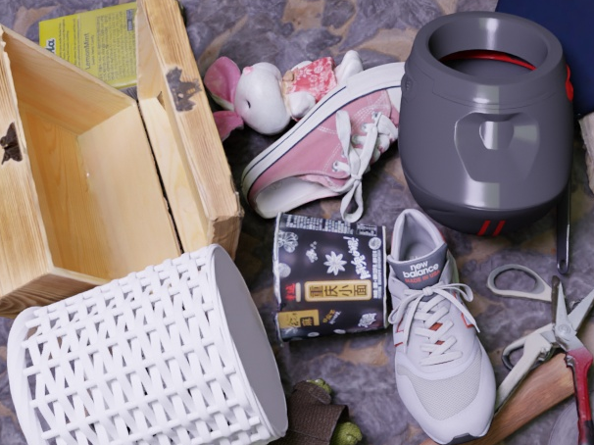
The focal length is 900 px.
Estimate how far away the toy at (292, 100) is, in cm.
100.0
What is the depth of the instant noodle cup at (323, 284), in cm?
90.9
